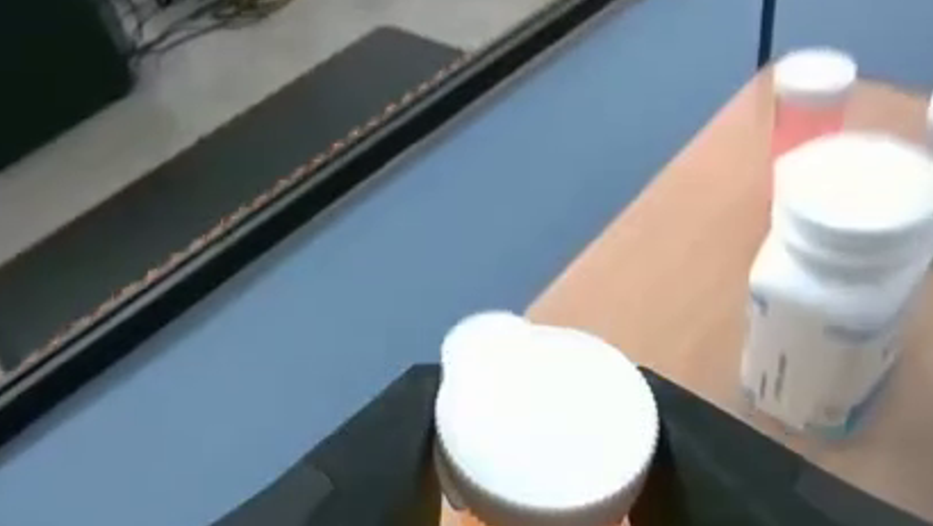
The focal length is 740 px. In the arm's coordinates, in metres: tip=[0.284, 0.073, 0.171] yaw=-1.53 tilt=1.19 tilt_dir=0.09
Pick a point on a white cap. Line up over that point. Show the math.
White cap: at (542, 449)
Where the gripper would land: (532, 397)
Gap right in the picture ~ 0.001 m
Gap up in the picture ~ -0.021 m
Picture right, in the arm's axes = (cos(yaw), sin(yaw)) = (cos(-1.53), sin(-1.53)) = (0.041, -0.999)
Picture up, in the arm's axes = (-sin(yaw), cos(yaw)) = (0.999, 0.041)
Move = gap right * picture right + gap up * picture up = 0.001 * (0.041, -0.999) + (-0.021) * (0.999, 0.041) = (-0.021, -0.002) m
Target = tip + move = (0.284, 0.073) + (-0.021, -0.002) = (0.263, 0.071) m
Distance to move = sqrt((-0.021)**2 + (-0.002)**2) = 0.021 m
Already lined up (within 0.02 m)? 0.021 >= 0.02, so no
